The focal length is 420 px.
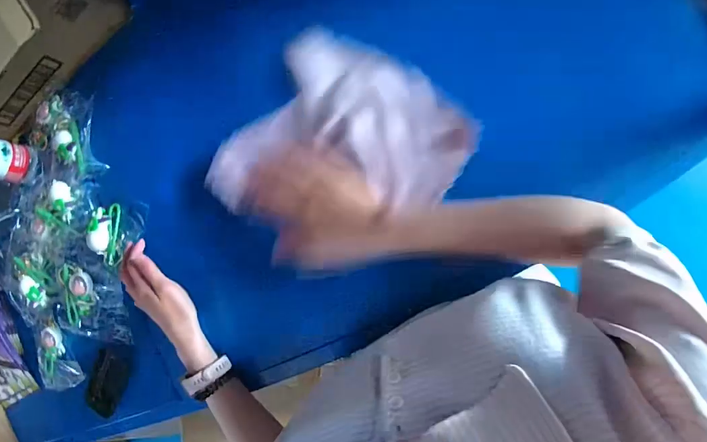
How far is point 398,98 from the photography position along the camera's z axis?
16.81 inches

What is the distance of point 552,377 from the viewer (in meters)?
0.194

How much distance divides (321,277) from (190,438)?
2.030ft

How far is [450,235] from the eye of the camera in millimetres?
371

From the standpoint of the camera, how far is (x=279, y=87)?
44.7 centimetres

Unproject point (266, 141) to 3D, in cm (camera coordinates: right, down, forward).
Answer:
(-9.5, -8.8, 44.2)

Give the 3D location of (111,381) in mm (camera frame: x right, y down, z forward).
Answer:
(-323, 216, 459)

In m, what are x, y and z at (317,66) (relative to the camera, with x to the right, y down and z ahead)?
(-0.037, -0.173, 0.441)

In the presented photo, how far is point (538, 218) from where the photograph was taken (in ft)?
1.136

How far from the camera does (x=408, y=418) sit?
22.8cm

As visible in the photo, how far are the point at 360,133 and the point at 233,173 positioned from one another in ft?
0.481

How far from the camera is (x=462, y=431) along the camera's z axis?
0.629ft

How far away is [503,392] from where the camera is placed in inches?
7.98

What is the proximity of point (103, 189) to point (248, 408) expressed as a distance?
1.143 feet

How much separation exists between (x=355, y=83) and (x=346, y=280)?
0.208 m

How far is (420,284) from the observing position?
0.400 m

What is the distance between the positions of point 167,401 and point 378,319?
309 mm
